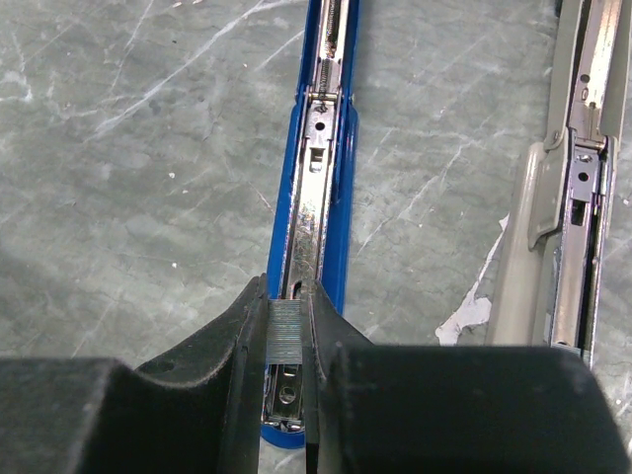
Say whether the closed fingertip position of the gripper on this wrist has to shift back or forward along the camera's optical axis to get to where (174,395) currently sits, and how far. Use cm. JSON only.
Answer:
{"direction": "back", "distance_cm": 10.6}

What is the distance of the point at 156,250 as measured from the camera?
0.655ft

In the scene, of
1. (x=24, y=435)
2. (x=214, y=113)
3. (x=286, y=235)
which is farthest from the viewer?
(x=214, y=113)

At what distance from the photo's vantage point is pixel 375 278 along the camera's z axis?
19.2 cm

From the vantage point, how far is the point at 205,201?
20.4cm

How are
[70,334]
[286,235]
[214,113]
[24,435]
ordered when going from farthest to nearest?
1. [214,113]
2. [70,334]
3. [286,235]
4. [24,435]

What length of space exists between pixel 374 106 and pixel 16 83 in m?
0.191

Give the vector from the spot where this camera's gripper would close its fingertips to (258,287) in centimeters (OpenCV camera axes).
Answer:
(-0.8, -0.3, -1.9)

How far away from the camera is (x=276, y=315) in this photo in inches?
5.48

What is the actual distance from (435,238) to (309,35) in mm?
112

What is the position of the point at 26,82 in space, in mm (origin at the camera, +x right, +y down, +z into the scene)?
(-156, -83, 223)

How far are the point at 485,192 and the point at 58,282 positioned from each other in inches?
8.04

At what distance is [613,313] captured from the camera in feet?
0.607

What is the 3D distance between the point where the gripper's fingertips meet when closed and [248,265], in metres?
0.052

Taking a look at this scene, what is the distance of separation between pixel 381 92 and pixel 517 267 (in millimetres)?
104

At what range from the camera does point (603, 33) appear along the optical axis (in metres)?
0.187

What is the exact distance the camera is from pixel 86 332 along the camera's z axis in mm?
193

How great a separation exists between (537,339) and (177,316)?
15.1 cm

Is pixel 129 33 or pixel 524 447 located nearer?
pixel 524 447

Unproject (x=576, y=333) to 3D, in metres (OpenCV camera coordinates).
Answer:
(0.095, 0.035, 0.158)

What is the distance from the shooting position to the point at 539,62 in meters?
0.213

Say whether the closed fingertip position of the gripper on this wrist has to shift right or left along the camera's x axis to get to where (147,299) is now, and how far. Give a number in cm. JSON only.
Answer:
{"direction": "left", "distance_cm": 6.8}

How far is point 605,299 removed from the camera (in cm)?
18.6

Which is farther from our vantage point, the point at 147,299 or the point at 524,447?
the point at 147,299

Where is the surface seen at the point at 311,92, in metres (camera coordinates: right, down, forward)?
(-0.002, -0.064, 0.188)

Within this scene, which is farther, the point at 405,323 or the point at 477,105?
the point at 477,105
